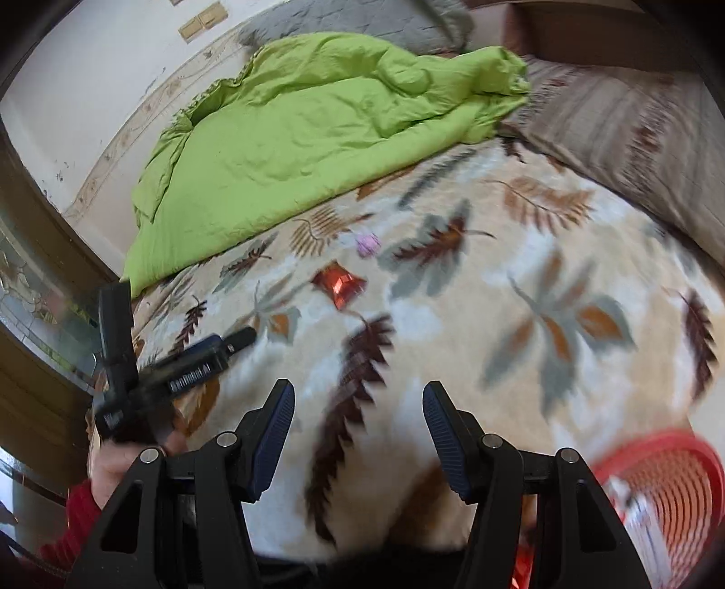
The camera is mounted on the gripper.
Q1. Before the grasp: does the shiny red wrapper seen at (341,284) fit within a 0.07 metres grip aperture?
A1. Yep

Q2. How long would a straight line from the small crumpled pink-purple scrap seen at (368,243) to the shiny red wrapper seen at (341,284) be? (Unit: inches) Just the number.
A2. 3.6

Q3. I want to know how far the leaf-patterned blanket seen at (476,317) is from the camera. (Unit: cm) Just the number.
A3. 24.4

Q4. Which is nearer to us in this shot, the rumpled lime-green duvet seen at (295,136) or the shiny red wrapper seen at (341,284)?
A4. shiny red wrapper

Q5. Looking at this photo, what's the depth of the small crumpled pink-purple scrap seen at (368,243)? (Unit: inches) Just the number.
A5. 15.1

